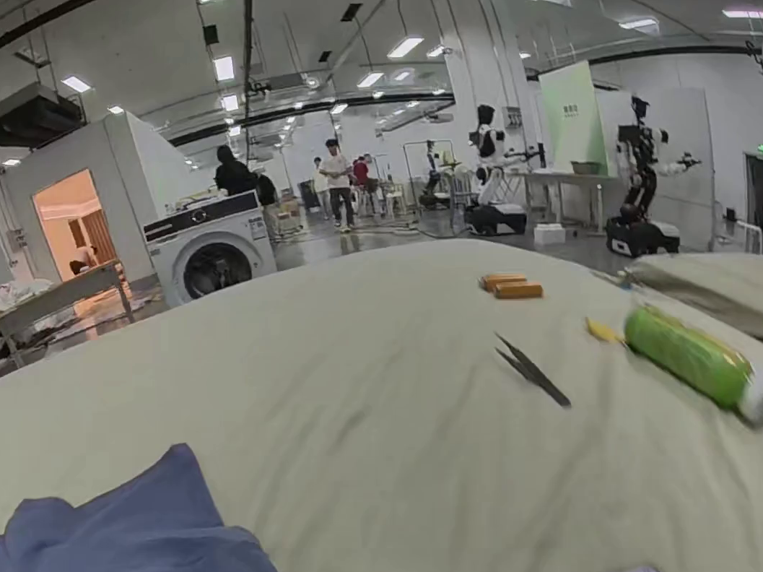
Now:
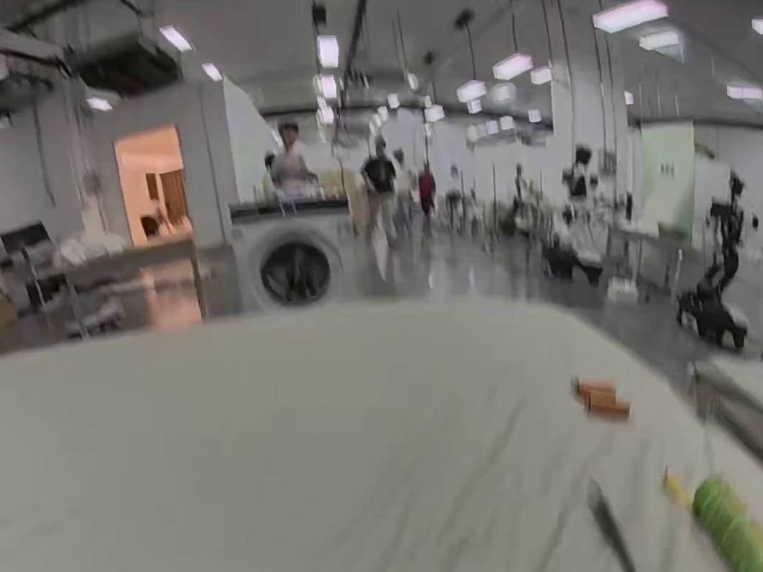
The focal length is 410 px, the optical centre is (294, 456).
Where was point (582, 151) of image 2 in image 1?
[485, 110]
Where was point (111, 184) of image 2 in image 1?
[35, 237]
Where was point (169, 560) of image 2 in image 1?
[74, 501]
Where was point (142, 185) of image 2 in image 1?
[66, 233]
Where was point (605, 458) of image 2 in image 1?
[518, 324]
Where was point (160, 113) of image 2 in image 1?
[72, 159]
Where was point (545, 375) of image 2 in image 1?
[452, 284]
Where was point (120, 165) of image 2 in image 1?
[41, 216]
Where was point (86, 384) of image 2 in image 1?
[17, 399]
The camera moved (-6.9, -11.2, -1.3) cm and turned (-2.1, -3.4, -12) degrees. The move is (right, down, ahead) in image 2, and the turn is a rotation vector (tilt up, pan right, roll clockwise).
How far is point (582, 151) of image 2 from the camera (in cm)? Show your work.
Match in image 1: (485, 110)
Lens distortion: too large to triangulate
Estimated depth ≈ 285.8 cm
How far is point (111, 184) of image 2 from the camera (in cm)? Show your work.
Match in image 1: (35, 237)
Lens distortion: too large to triangulate
Estimated depth ≈ 556.2 cm
